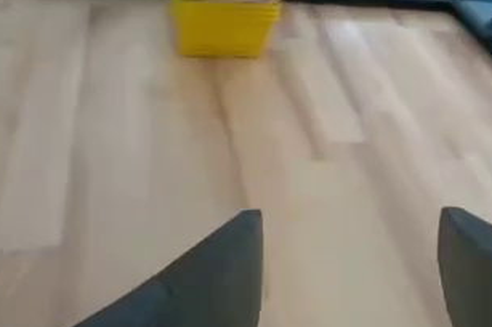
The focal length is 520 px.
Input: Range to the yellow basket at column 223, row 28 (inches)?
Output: About 22.3 in
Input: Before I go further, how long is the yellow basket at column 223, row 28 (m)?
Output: About 0.104 m
